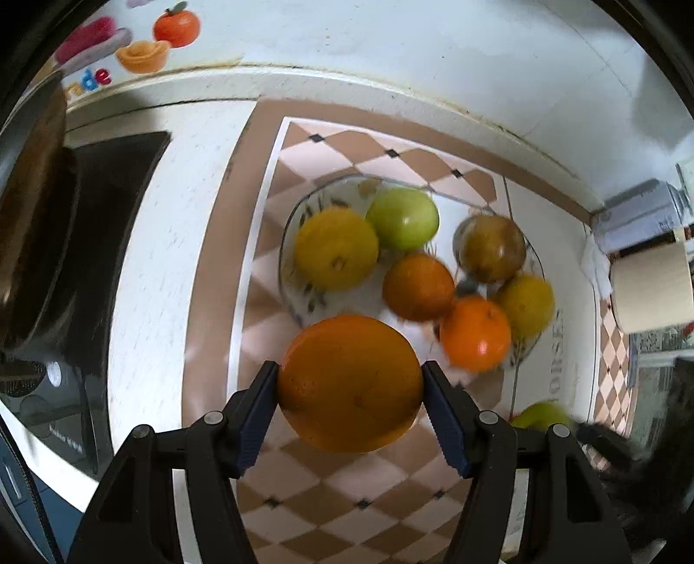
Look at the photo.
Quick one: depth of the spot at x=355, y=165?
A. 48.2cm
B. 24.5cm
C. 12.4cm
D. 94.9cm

B.

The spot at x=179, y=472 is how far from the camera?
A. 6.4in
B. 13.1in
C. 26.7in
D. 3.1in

A.

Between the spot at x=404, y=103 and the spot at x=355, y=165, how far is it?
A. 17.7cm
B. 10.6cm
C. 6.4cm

B.

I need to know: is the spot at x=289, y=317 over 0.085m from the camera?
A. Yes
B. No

A.

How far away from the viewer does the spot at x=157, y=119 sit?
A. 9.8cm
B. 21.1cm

B.

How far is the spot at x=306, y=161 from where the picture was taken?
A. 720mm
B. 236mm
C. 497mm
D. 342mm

B.

